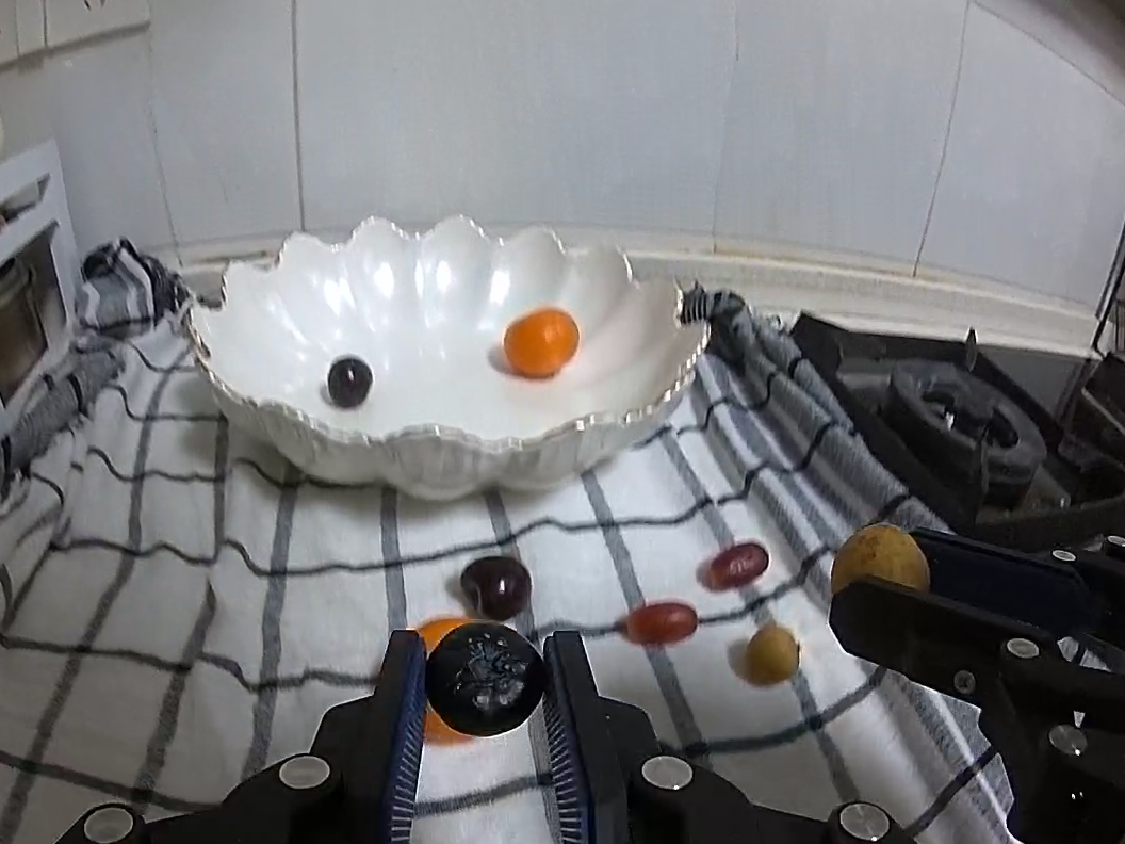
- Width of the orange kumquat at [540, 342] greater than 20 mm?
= Yes.
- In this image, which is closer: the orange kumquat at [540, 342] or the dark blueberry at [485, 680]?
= dark blueberry
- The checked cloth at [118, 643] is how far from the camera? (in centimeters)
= 24.2
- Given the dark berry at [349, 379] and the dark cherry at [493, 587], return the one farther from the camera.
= dark berry
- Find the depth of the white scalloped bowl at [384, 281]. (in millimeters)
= 448
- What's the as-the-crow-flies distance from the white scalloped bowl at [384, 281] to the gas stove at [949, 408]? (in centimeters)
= 39.4
